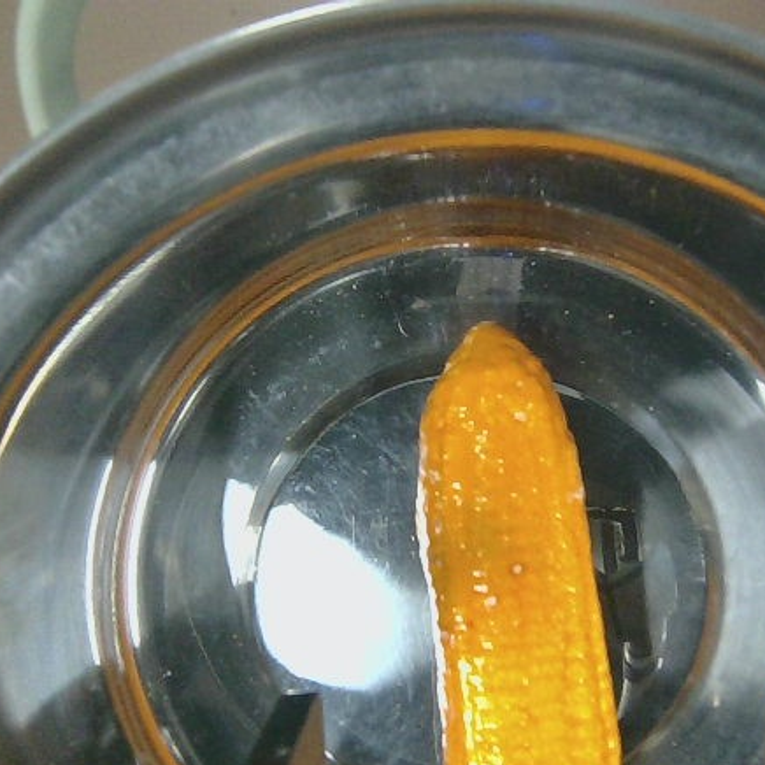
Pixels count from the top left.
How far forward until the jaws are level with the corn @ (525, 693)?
About 0.8 in along the axis.
